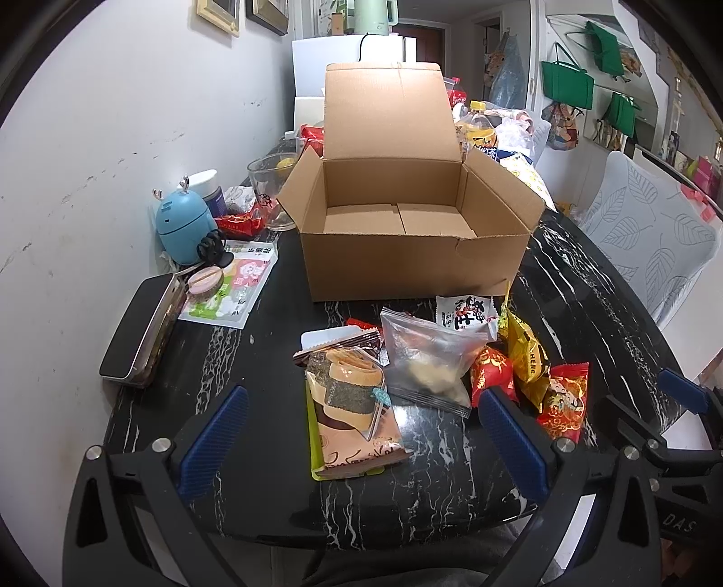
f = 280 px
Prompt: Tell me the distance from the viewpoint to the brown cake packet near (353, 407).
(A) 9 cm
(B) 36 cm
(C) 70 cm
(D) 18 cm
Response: D

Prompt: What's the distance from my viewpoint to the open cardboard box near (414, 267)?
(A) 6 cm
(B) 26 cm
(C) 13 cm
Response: B

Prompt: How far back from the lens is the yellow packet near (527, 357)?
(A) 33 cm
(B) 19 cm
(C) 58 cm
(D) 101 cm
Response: B

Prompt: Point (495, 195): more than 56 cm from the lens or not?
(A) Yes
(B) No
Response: B

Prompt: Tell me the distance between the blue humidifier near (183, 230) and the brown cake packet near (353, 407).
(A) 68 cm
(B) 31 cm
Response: B

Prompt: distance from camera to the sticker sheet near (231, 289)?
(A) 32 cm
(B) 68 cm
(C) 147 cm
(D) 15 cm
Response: A

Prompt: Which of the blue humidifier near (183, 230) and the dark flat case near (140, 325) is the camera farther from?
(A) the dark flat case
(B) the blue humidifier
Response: B

